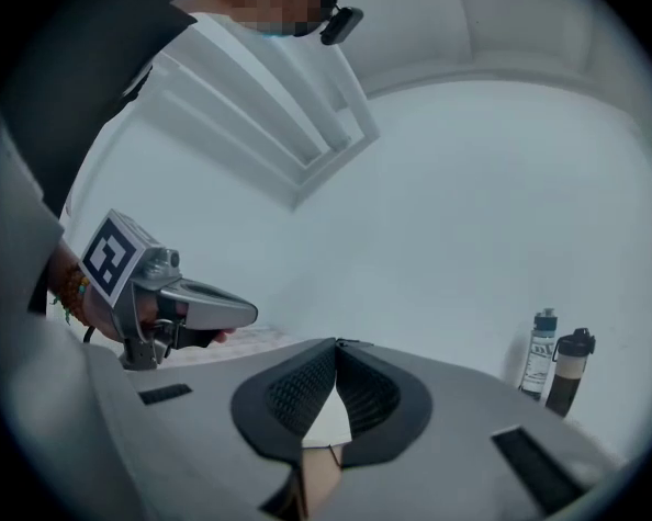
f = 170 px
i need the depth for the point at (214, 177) Around 25.6 inches
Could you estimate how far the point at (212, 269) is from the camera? Around 26.1 inches
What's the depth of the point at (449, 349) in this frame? Around 16.4 inches
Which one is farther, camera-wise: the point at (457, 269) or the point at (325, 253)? The point at (325, 253)
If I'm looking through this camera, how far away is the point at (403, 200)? Around 24.9 inches
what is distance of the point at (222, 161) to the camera Around 26.3 inches
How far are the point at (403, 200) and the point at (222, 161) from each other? Around 34.3 inches
